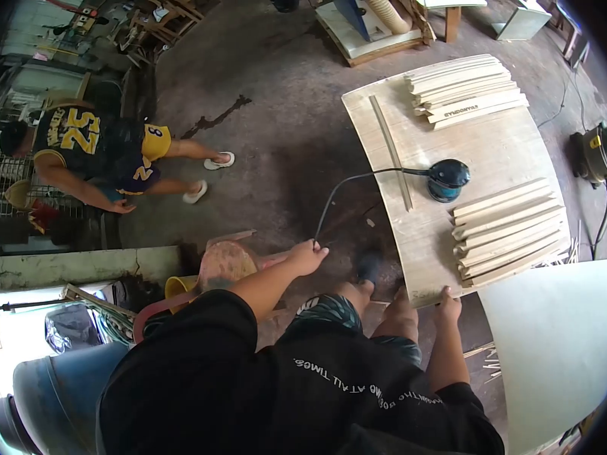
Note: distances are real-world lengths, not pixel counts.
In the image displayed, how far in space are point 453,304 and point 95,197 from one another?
1.55m

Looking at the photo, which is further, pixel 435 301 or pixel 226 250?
pixel 226 250

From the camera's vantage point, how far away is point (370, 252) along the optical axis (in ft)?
4.01

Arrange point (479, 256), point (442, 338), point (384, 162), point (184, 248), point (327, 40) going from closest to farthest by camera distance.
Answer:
point (442, 338)
point (479, 256)
point (384, 162)
point (327, 40)
point (184, 248)

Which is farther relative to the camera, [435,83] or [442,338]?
[435,83]

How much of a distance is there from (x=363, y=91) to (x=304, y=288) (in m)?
1.09

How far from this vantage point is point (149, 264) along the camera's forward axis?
1.52 m

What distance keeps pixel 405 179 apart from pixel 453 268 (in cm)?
30.0

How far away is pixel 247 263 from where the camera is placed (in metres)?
1.00

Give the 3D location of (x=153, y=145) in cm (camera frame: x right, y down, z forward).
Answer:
(-82.8, -47.3, 105.8)

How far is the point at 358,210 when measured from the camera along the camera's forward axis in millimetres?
1257

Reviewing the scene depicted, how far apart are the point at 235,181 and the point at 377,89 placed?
1193mm

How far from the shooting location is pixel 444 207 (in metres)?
0.59

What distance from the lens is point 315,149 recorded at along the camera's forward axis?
1.37m

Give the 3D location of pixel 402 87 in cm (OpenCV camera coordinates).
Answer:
(34.1, -46.5, 62.9)

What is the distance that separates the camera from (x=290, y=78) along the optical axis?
4.585ft

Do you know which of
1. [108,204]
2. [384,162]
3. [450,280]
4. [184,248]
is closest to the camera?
[450,280]

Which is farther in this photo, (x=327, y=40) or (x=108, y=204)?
(x=327, y=40)

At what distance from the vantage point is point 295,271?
21.26 inches

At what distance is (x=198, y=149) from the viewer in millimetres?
1276

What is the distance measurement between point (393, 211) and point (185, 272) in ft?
5.18

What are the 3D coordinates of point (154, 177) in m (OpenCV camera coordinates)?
(-0.906, -0.315, 1.198)

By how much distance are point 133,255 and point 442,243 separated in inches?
71.11
